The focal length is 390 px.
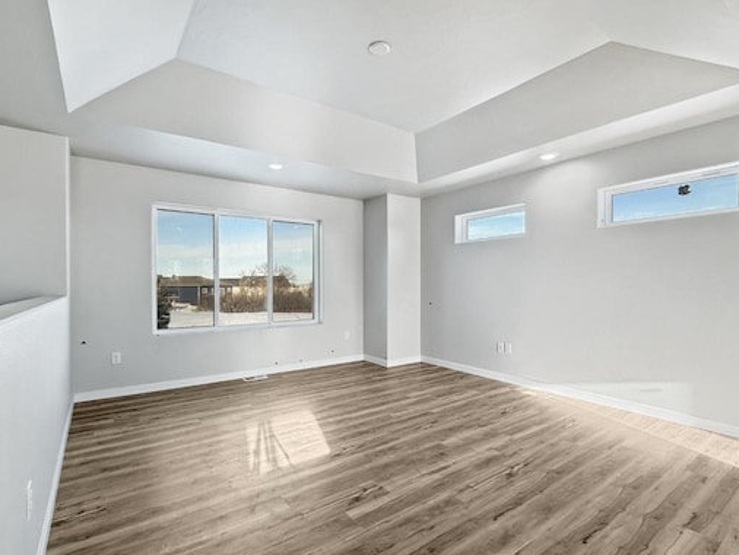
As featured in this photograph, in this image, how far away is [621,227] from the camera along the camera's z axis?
3.64 m

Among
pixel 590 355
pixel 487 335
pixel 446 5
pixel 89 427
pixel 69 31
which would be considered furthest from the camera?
pixel 487 335

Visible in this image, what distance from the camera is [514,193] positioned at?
15.1 feet

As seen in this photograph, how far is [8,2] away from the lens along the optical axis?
1.79 m

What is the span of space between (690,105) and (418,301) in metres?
3.79

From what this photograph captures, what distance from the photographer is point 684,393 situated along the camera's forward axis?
317 cm

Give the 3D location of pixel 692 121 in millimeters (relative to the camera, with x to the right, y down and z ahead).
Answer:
(2607, -1240, 3118)

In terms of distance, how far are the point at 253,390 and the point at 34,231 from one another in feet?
7.84

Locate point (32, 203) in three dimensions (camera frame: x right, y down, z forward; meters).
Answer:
(-2.65, -0.57, 3.22)

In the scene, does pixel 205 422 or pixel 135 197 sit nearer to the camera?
pixel 205 422

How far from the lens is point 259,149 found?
12.3ft

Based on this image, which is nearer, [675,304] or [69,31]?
[69,31]

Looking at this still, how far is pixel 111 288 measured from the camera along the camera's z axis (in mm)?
4118

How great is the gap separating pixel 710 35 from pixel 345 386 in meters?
4.10

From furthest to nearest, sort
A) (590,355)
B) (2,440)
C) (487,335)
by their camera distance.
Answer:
(487,335)
(590,355)
(2,440)

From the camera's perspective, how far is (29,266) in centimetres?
319

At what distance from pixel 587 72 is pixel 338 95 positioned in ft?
6.61

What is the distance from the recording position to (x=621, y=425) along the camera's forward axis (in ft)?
10.4

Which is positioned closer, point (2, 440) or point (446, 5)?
point (2, 440)

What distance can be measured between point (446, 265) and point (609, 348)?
235cm

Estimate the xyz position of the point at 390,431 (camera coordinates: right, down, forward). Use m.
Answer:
(0.18, 1.26, 3.10)

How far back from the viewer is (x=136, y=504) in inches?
83.4

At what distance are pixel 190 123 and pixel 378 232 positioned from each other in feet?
9.43
